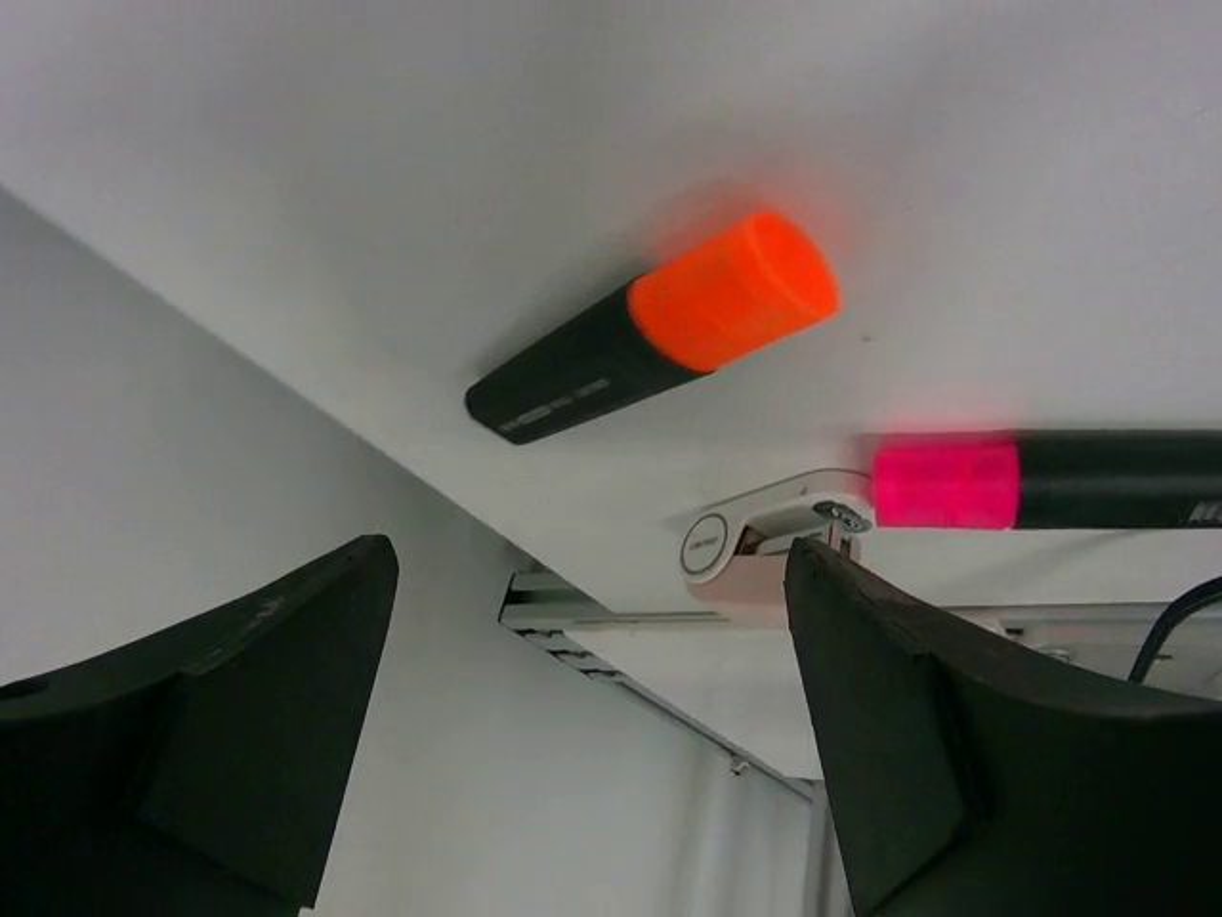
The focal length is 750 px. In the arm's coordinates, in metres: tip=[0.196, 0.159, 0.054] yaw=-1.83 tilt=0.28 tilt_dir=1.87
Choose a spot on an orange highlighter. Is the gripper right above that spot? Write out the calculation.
Orange highlighter: at (753, 285)
Spot straight below the gripper: (631, 394)
Error right in the image ≈ 0.022 m
Error up in the image ≈ 0.040 m
Image right, in the arm's axes = (cos(yaw), sin(yaw)) = (cos(-1.83), sin(-1.83)) = (-0.256, -0.967)
Image up, in the arm's axes = (-sin(yaw), cos(yaw)) = (0.967, -0.256)
Move = error right × image right + error up × image up = 0.022 × (-0.256, -0.967) + 0.040 × (0.967, -0.256) = (0.033, -0.032) m
Goal = tip + move = (0.196, 0.159) + (0.033, -0.032) = (0.229, 0.127) m
Distance to move = √(0.033² + (-0.032)²) = 0.046 m
Lined up (within 0.02 m)? 0.046 ≥ 0.02, so no
